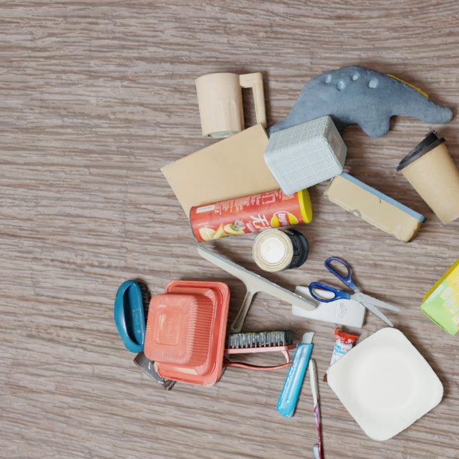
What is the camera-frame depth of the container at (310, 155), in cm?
105.9
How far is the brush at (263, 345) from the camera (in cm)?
111.8
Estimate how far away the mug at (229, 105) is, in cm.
115.2
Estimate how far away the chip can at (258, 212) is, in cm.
113.7
